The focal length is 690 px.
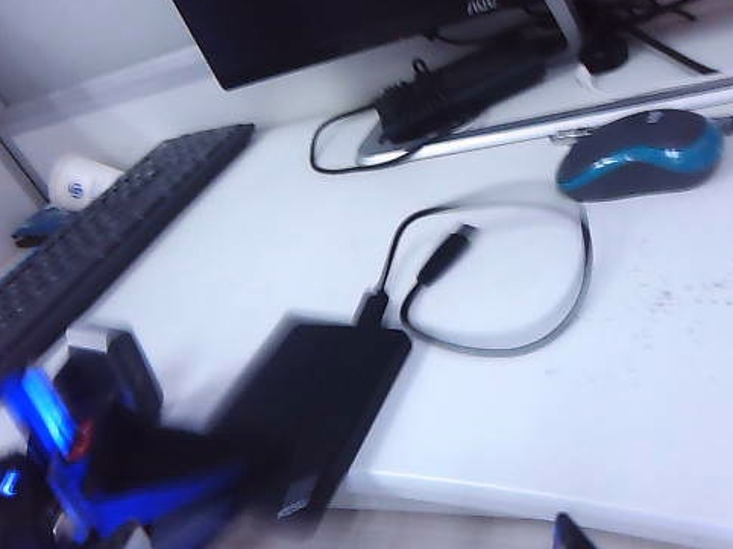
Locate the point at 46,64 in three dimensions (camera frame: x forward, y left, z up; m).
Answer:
(0.867, 0.387, 0.255)

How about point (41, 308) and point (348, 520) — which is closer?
point (348, 520)

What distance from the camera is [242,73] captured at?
638mm

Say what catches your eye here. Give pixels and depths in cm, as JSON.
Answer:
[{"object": "portable hard drive", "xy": [317, 408], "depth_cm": 35.3}]

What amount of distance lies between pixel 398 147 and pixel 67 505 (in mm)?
390

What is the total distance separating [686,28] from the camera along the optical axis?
54.4 centimetres

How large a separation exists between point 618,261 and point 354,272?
0.18 m

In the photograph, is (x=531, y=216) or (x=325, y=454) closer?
(x=325, y=454)

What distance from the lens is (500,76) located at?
0.57 metres

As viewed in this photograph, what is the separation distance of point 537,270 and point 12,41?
2.494 ft

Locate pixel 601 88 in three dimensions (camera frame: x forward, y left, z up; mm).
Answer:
(524, -183, 145)

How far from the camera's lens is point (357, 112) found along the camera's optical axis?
70.9 cm

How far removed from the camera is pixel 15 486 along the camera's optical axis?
28.8 centimetres

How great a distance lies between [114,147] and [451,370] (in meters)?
0.68

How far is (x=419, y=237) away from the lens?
46.6cm

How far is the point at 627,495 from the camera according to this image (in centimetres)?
25.6

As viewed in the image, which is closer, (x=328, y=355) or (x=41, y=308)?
(x=328, y=355)

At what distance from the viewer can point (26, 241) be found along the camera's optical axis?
37.40 inches
